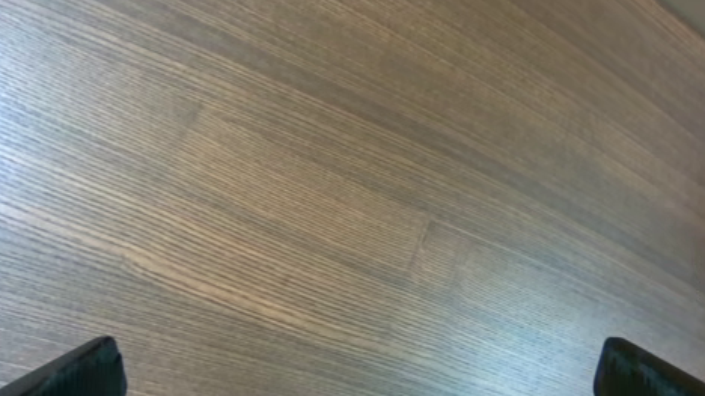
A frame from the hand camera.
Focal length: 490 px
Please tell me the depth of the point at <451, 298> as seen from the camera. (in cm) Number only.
33.6
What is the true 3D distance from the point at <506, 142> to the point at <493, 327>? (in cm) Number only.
13.6
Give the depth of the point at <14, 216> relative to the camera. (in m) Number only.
0.247
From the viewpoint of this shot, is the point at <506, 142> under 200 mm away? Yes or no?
No.
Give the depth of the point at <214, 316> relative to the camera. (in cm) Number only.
27.9
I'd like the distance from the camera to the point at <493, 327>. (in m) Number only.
0.347
